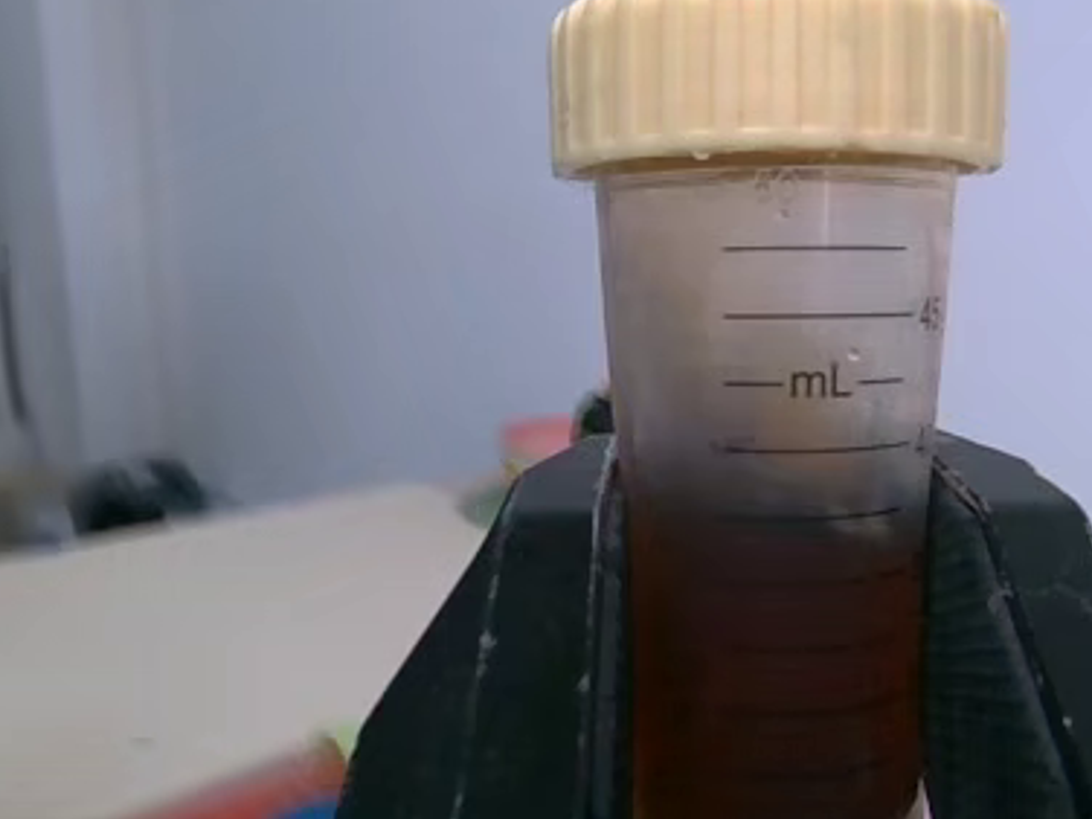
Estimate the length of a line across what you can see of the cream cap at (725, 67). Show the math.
Real span ≈ 3.1 cm
Opposite edges: (550, 69), (1003, 65)
Span in pixels = √((1003 − 550)² + (69 − 65)²) = 453 px
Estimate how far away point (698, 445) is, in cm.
7.9
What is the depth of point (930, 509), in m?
0.085
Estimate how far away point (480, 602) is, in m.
0.071
